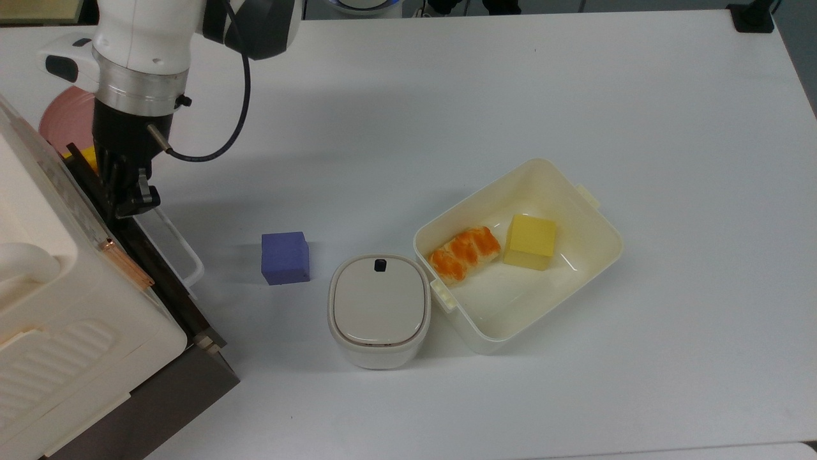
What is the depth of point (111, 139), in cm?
56.9
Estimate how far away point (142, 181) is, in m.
0.603
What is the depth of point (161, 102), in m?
0.553
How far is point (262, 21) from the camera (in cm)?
57.5
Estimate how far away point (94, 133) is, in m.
0.577
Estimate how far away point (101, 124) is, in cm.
56.4
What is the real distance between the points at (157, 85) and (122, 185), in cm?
14.0
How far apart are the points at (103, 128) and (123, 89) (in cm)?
6.0
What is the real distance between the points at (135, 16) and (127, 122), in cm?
11.1
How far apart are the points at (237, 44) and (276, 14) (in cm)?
5.6
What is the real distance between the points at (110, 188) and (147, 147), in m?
0.084
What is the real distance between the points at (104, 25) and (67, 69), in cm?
6.6
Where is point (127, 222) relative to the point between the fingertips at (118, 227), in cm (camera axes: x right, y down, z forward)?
1.8, -0.6, -1.3
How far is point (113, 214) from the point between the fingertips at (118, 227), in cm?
3.1
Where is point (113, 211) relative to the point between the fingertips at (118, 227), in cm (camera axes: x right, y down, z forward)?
0.8, -1.8, -2.8
